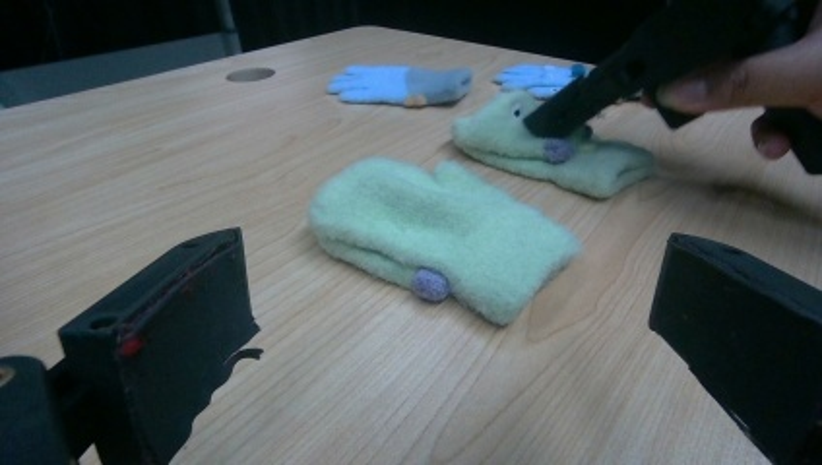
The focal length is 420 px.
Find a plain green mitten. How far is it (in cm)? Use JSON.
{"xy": [433, 229], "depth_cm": 18.7}
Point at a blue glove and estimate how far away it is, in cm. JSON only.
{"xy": [406, 86], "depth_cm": 36.5}
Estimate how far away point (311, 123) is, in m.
0.331
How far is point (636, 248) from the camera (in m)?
0.203
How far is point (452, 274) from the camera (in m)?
0.169
